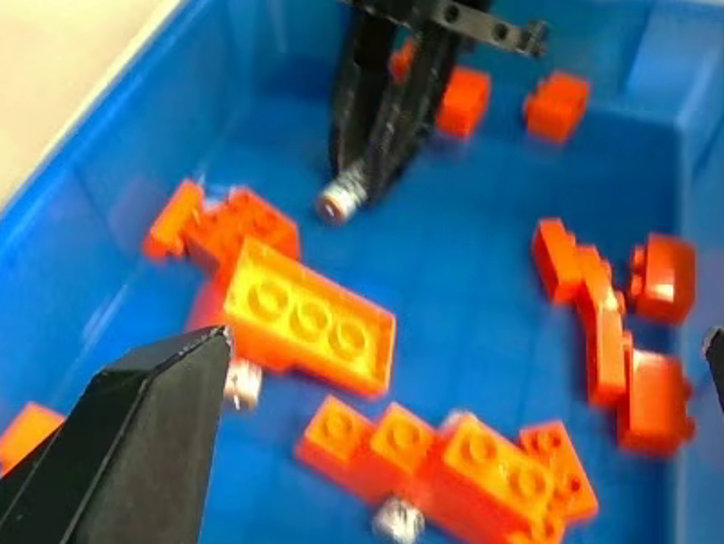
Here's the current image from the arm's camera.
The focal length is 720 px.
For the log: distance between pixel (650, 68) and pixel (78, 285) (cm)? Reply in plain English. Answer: Around 25.7 cm, point to point.
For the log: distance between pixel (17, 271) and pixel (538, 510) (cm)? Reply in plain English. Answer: Around 16.1 cm, point to point.
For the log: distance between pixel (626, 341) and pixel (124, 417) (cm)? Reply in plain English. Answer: Around 20.3 cm, point to point.
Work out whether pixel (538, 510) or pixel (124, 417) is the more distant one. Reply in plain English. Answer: Farther: pixel (538, 510)
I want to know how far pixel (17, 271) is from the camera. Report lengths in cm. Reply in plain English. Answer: Estimated at 21.5 cm.
